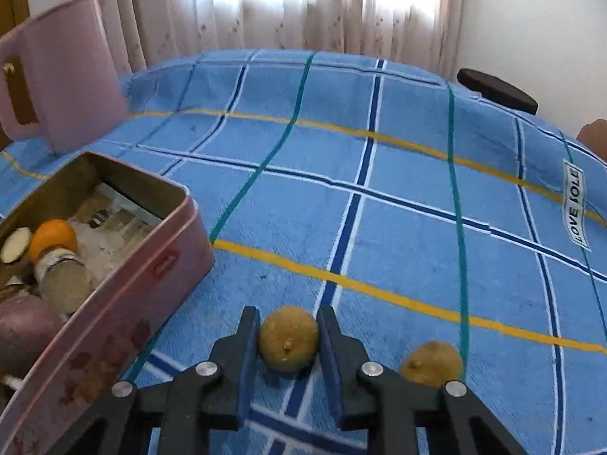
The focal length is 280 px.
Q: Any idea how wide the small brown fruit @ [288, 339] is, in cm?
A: 2.5 centimeters
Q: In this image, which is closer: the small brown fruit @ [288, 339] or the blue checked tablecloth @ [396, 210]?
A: The small brown fruit
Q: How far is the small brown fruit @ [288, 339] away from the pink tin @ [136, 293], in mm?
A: 68 millimeters
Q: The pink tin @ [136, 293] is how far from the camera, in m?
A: 0.109 meters
